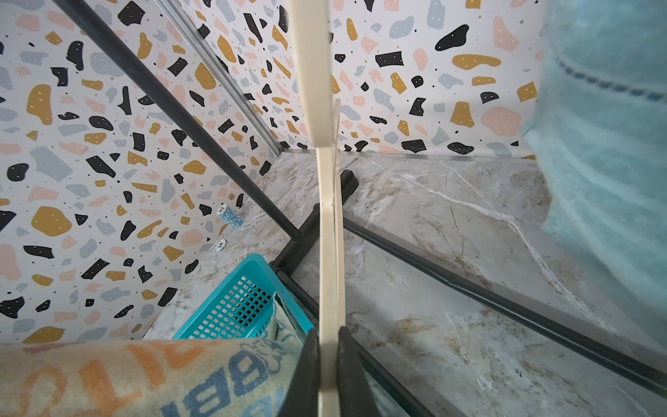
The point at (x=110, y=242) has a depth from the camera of 60.2 cm.
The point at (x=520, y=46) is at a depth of 32.1 cm.
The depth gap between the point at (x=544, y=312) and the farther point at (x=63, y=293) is 27.0 cm.
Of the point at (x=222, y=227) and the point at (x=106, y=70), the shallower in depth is the point at (x=106, y=70).
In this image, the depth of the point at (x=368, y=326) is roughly 36.9 cm.
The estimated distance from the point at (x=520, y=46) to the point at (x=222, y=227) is 83.8 cm.
